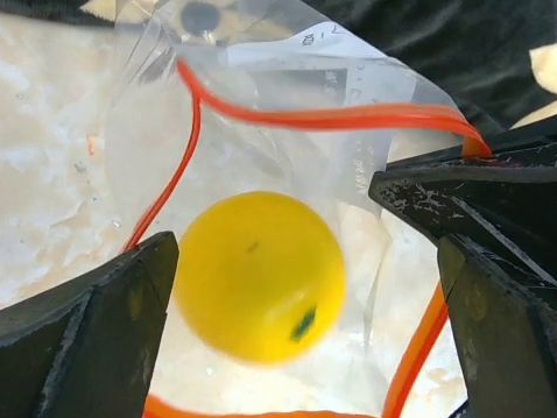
sensor-to-surface at (99, 333) distance = 10 centimetres
distance from camera to the surface at (381, 41) = 37 centimetres
measured distance the surface at (233, 302) to the surface at (495, 101) = 36 centimetres
camera-nearest of the surface at (455, 34) and the surface at (495, 101) = the surface at (455, 34)
deeper of the surface at (233, 302) and the surface at (58, 369) = the surface at (233, 302)
distance between the surface at (58, 369) and the surface at (163, 253) = 6 centimetres
